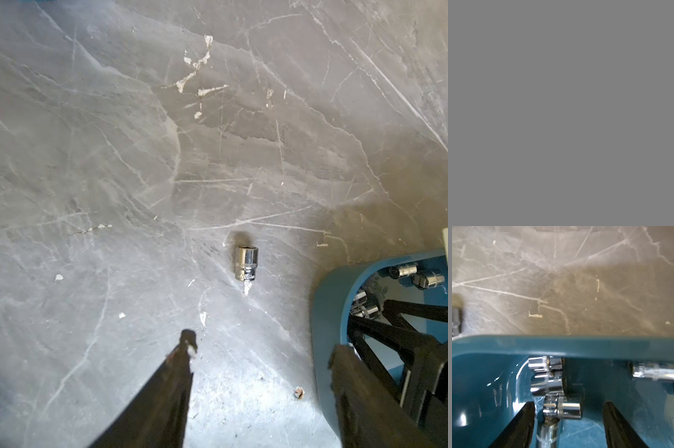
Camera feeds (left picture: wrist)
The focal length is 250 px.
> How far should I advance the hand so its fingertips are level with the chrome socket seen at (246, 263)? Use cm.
10.5 cm
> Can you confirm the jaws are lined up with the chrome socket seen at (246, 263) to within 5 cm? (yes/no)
yes
